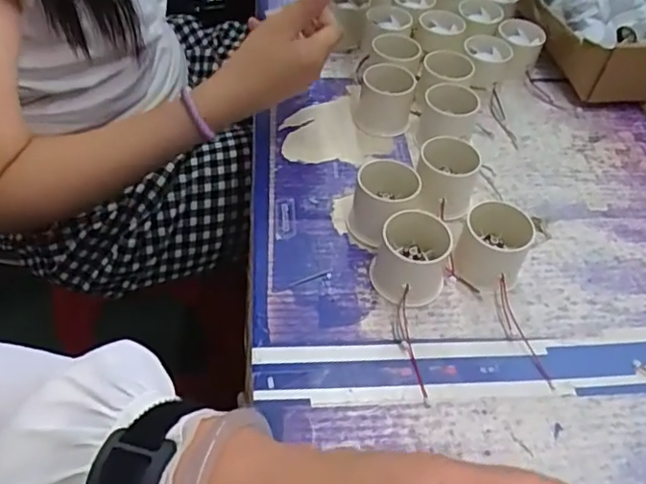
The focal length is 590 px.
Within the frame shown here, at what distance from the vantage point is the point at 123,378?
302 mm

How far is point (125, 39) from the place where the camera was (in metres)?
0.559

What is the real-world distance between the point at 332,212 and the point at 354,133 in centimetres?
11.9

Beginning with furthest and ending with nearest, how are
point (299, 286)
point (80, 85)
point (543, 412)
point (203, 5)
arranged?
point (203, 5), point (80, 85), point (299, 286), point (543, 412)

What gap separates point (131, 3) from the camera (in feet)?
1.756

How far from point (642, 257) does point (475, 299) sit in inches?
6.08

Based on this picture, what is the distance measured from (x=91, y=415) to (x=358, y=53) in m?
0.500

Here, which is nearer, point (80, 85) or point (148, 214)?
point (80, 85)

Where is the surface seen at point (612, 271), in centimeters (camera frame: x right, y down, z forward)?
(23.5, 2.3, 48.4)

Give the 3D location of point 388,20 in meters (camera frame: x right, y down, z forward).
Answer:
(0.073, -0.249, 0.650)

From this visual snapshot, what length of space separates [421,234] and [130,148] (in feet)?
0.824

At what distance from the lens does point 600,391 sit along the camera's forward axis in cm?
41.5

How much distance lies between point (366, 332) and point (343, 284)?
0.145ft

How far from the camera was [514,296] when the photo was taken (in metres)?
0.462

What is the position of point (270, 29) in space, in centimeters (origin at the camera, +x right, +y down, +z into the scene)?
(-4.4, -18.0, 48.9)

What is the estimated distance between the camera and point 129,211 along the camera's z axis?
0.650 meters

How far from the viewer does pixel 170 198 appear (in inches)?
26.15

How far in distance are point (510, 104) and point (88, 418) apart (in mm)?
518

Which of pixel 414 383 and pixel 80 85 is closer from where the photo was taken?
pixel 414 383

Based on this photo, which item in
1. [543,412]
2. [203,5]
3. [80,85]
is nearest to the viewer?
[543,412]

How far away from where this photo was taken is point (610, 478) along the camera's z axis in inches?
14.91

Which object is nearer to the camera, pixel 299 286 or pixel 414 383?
pixel 414 383

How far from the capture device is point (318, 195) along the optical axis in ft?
1.709
